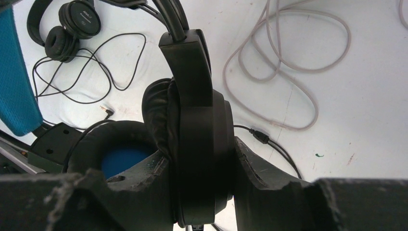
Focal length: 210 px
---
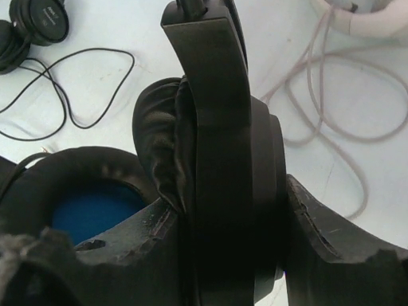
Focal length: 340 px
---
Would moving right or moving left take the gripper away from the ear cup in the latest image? right
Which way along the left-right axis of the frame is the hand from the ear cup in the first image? right
